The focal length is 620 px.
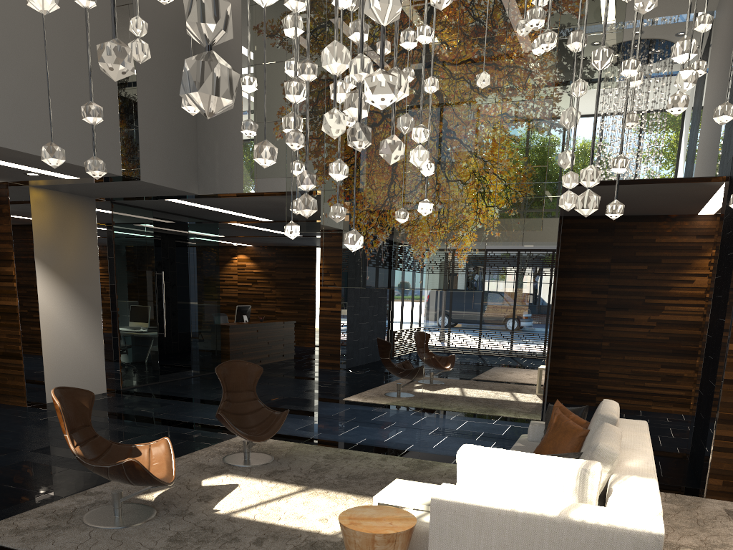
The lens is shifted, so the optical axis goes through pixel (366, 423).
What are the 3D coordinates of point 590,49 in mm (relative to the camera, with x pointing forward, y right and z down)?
(6114, 2223, -3699)

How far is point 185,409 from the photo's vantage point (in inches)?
327

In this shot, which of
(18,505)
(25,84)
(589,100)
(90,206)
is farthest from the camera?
(90,206)

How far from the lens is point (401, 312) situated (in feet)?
24.1

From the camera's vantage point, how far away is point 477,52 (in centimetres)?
566

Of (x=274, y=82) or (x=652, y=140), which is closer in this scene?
(x=652, y=140)

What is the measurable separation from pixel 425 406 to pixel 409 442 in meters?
0.79

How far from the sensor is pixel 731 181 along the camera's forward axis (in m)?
5.76

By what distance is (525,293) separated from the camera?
6.78 m

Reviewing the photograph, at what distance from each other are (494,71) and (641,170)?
1.79 metres

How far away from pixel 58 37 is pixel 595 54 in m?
6.74

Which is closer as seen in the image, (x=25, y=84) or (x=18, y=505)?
(x=18, y=505)

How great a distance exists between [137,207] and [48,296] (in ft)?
7.26

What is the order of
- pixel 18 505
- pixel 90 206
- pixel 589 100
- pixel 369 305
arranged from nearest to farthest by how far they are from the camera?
1. pixel 18 505
2. pixel 589 100
3. pixel 369 305
4. pixel 90 206

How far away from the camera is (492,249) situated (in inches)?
269

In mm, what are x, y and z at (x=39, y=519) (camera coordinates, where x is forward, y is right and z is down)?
(4292, -2272, 669)

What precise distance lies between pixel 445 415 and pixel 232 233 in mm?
8620

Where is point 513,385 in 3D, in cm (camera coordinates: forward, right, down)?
(701, 167, -43)

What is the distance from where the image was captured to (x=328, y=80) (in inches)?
246

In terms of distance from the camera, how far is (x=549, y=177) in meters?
6.47

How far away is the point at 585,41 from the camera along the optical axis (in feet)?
4.59

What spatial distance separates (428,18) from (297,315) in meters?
12.2

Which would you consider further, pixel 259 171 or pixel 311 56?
pixel 259 171
